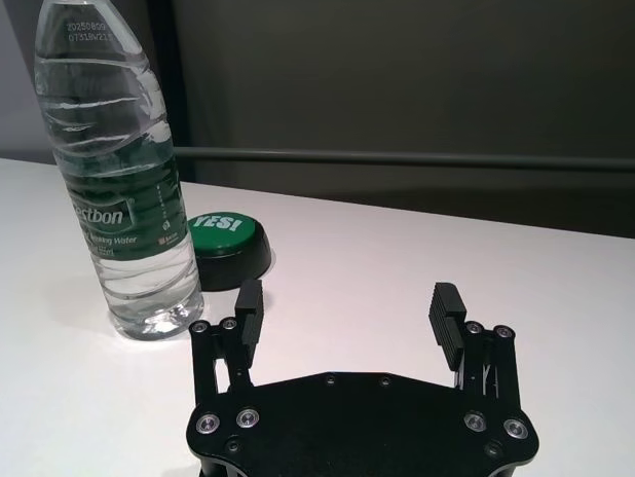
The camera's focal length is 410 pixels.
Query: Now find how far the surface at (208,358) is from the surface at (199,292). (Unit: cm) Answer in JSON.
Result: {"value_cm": 15.4}
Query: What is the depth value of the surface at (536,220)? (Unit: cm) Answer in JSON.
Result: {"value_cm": 94.6}
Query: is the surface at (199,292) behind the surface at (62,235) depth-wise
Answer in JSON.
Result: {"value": false}
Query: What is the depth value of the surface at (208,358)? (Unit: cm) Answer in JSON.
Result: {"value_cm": 13.5}
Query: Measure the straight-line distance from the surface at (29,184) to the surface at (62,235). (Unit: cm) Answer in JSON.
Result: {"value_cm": 18.0}
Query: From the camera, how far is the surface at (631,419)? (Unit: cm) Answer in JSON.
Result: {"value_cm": 22.1}
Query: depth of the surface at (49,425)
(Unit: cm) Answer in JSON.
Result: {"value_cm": 22.0}
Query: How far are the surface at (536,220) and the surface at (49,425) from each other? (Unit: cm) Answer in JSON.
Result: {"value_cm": 99.5}
